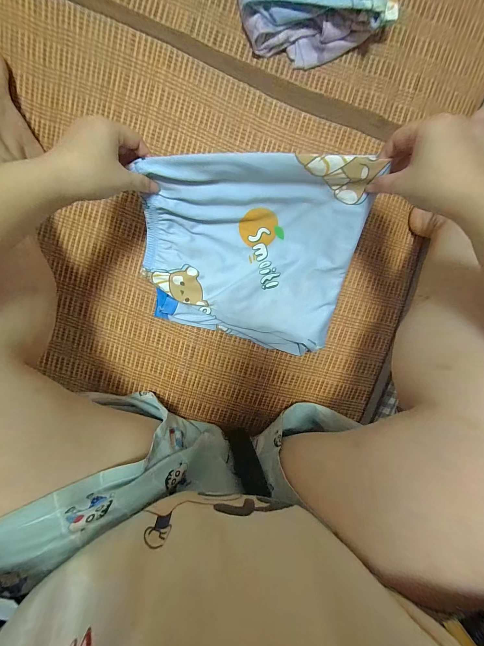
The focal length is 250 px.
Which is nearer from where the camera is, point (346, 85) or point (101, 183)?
point (101, 183)

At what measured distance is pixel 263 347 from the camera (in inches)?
16.02

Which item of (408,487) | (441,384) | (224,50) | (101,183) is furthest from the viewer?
(224,50)

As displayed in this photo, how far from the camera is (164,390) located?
1.379 ft

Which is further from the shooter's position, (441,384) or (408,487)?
(441,384)

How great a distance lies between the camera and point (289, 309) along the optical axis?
385mm

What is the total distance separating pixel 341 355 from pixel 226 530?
11.73 inches

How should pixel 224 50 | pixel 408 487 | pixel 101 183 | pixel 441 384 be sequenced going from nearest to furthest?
pixel 408 487, pixel 441 384, pixel 101 183, pixel 224 50

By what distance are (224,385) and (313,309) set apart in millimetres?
187

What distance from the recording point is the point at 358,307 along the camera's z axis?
1.350 feet

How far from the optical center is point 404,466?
209 millimetres

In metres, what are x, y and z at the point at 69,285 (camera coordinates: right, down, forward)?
(-0.265, -0.058, 0.391)

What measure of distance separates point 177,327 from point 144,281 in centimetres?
8.6

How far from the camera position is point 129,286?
391 millimetres

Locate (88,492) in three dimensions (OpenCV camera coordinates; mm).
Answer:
(-141, 156, 234)

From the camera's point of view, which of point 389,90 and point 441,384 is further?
point 389,90

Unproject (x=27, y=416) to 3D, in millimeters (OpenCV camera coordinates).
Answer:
(-169, 73, 200)

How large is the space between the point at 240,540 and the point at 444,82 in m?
0.63

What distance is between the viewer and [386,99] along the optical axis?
0.37 meters

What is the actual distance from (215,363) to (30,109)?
465 mm

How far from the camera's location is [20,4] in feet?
1.11

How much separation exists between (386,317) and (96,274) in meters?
0.47

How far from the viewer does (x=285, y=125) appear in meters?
0.36
